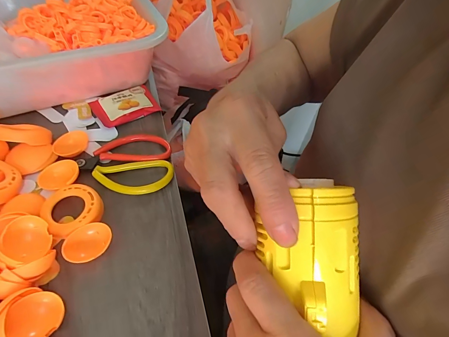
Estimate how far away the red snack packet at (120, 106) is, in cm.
38.7
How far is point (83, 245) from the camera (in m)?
0.254
